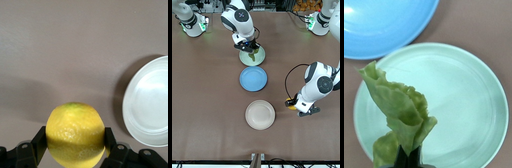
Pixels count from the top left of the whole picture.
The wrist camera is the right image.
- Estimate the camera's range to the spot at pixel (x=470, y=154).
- About 27.5cm.
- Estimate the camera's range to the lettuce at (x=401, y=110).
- About 13.7cm.
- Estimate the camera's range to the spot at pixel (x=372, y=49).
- About 25.3cm.
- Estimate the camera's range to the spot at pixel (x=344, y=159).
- About 31.1cm.
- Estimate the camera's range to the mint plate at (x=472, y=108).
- About 26.9cm.
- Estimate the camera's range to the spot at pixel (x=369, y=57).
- About 24.7cm.
